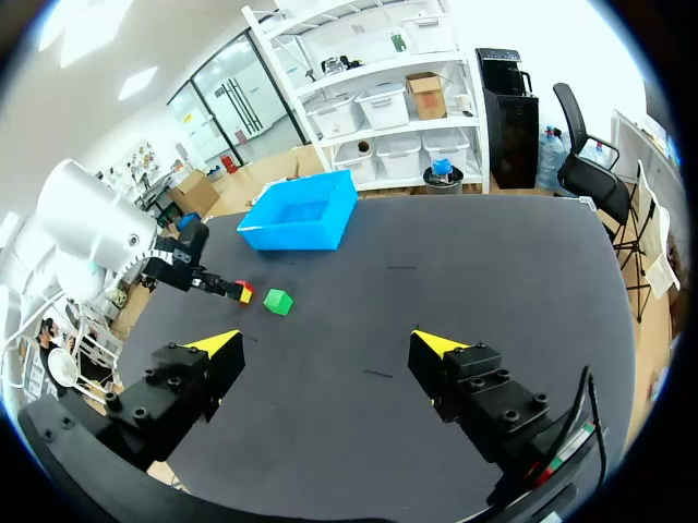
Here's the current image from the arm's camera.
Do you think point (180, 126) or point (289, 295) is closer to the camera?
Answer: Point (289, 295), I think.
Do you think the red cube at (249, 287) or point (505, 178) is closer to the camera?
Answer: The red cube at (249, 287), I think.
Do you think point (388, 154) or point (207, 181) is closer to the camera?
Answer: Point (388, 154), I think.
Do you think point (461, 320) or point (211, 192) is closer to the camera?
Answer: Point (461, 320), I think.
